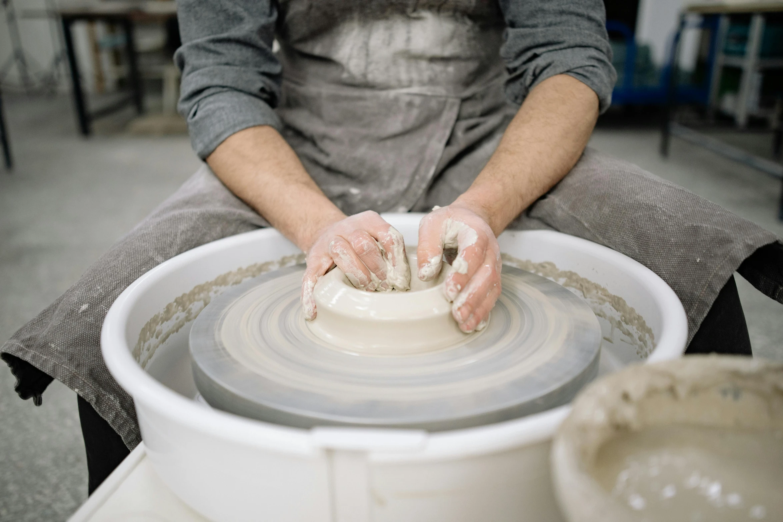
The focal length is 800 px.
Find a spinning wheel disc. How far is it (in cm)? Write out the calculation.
Position in the image: (391, 387)
Edge pixels: (193, 362), (597, 359)
Size in pixels = √((597 − 193)² + (362 − 359)²) = 404 px
True size ≈ 32.6 cm
Depth = focal length × true size / size in pixels = 800 × 32.6 / 404 = 64.6 cm
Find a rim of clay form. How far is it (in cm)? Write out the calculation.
Position in the image: (385, 315)
Edge pixels: (318, 312), (478, 332)
Size in pixels = √((478 − 318)² + (332 − 312)²) = 161 px
True size ≈ 13.4 cm
Depth = focal length × true size / size in pixels = 800 × 13.4 / 161 = 66.6 cm
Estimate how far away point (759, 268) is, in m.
0.714
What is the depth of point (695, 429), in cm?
51.2
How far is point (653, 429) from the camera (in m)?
0.512
